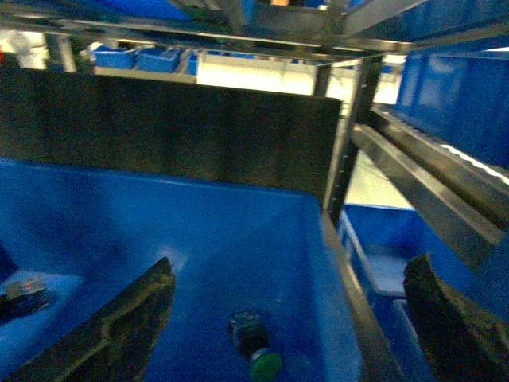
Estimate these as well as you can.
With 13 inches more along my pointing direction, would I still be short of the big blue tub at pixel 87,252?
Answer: nope
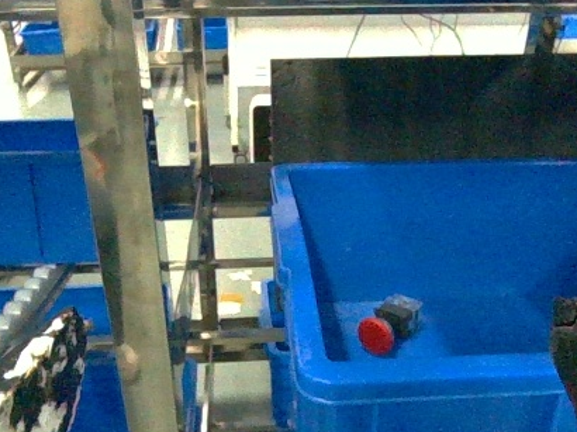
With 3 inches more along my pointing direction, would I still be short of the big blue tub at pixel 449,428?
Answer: yep
